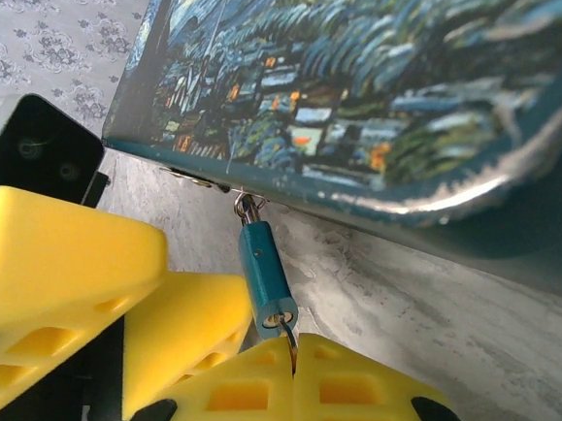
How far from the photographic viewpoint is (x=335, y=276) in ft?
0.449

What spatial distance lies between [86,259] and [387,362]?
8.6 cm

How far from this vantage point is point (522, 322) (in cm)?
8.7

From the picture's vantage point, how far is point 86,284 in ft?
0.262

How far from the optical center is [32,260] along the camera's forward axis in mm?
76

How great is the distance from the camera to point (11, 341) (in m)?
0.076

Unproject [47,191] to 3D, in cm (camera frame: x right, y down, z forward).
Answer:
(-8.6, -0.7, 14.1)

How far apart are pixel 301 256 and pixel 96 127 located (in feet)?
1.837

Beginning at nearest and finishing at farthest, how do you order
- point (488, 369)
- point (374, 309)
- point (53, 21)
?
point (488, 369) → point (374, 309) → point (53, 21)

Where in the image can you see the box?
(365, 88)

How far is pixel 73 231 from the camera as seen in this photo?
0.083m

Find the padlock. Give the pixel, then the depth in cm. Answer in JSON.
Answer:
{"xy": [266, 273], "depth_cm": 9.6}

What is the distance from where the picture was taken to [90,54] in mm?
593

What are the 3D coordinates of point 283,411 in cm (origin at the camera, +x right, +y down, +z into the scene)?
(0.0, 3.3, 6.1)

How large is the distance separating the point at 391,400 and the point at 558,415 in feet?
0.141

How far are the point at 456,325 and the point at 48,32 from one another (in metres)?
0.668

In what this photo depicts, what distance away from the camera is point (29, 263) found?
0.249 ft

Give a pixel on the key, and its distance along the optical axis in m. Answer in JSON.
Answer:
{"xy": [292, 347], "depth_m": 0.085}

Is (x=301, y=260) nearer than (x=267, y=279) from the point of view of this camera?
No

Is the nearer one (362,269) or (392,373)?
(392,373)
